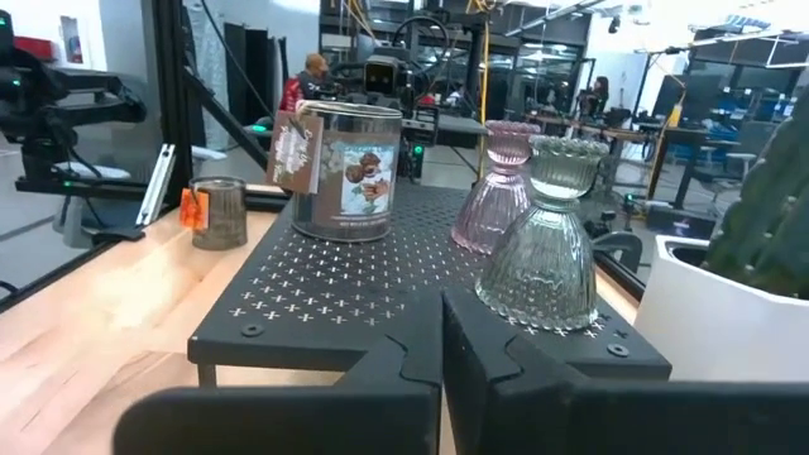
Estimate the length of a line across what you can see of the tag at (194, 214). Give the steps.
Actual size ≈ 4.9 cm
Edge pixels: (194, 194), (194, 229)
Size in pixels = 229 - 194 = 35 px
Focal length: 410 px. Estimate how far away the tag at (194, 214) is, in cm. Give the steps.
Distance = focal length * actual size / size in pixels = 410 * 4.9 / 35 = 57.4 cm
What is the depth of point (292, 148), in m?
0.27
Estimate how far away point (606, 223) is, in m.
2.69
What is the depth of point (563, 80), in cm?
456.2
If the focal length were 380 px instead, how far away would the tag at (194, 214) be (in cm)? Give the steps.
Distance = focal length * actual size / size in pixels = 380 * 4.9 / 35 = 53.2 cm
